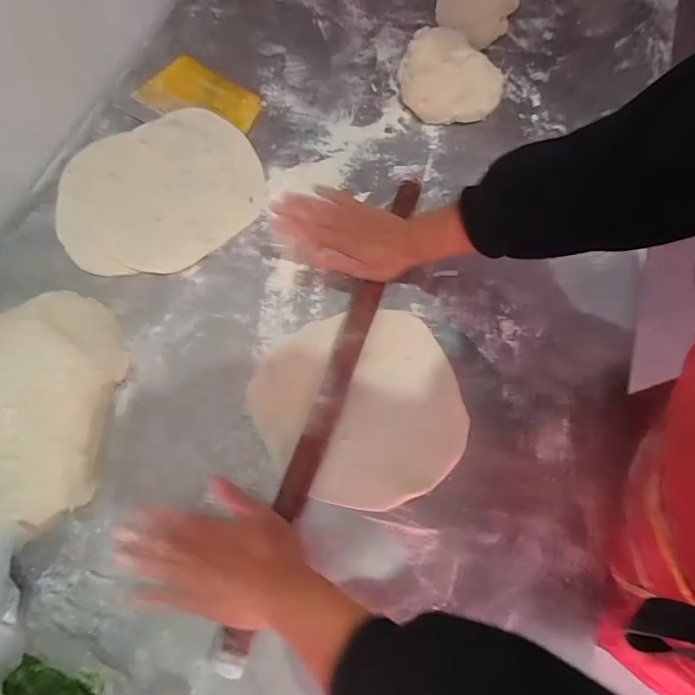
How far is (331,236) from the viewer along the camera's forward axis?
18.40 inches

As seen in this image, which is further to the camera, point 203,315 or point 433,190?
point 433,190

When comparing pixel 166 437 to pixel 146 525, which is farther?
pixel 166 437

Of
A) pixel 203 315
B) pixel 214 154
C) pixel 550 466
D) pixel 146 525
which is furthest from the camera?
pixel 214 154

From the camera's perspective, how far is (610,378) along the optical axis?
0.483 m

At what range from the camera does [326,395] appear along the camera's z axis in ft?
1.436

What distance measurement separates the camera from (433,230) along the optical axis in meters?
0.452

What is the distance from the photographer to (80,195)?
541mm

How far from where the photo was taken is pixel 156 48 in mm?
665

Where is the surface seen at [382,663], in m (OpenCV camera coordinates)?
(0.022, 0.198, 0.261)

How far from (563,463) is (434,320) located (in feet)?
0.683

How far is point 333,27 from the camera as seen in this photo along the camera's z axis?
690 mm

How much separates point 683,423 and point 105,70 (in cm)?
98.0

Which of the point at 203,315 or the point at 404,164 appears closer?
the point at 203,315

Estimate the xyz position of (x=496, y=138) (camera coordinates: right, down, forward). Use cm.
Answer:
(21.7, -30.3, 62.0)

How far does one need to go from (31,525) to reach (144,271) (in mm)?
292

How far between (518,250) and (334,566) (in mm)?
348

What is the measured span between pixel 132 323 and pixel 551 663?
0.500 m

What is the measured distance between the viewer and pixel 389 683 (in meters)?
0.249

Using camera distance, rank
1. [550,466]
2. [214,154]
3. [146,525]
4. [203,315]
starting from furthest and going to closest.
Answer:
1. [214,154]
2. [203,315]
3. [550,466]
4. [146,525]

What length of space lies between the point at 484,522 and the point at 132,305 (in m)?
0.462

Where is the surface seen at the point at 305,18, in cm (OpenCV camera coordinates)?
(-7.0, -54.7, 71.1)

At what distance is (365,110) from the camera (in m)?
0.629
